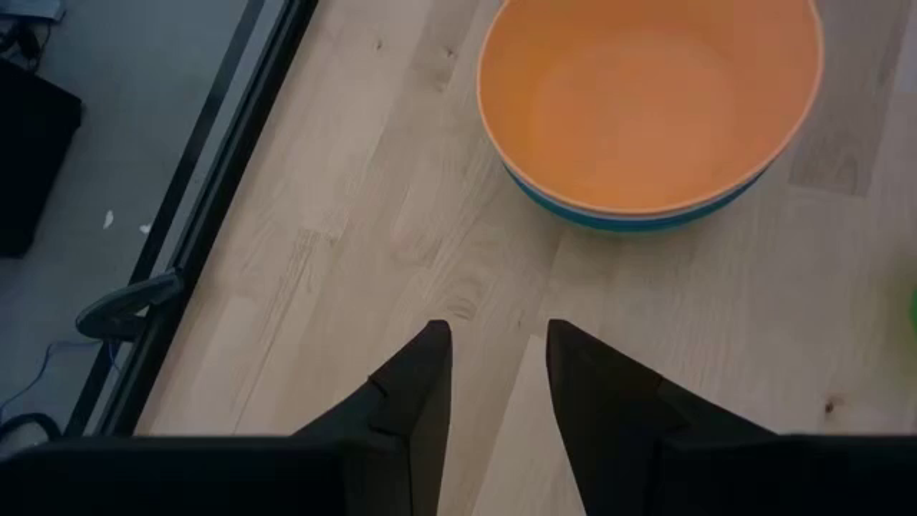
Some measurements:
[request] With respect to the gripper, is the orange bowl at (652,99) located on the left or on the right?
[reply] Right.
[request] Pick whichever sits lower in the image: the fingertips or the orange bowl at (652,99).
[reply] The fingertips.
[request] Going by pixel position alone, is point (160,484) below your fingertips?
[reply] Yes.
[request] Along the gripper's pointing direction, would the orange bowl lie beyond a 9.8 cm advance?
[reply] Yes.
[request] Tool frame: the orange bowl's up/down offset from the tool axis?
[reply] 5 cm up.
